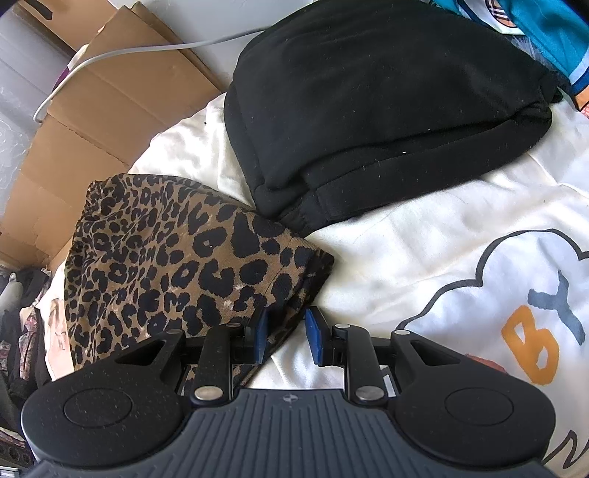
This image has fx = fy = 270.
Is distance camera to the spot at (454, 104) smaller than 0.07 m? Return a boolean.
false
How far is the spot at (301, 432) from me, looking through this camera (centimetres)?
Roughly 4.6 cm.
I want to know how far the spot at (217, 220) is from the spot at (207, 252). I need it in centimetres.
They're about 2.4 cm apart.
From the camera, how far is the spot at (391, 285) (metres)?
Estimated at 0.142 m.
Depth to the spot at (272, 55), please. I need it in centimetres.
Looks like 22.4 cm.
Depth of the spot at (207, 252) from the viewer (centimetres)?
That's 18.0 cm.
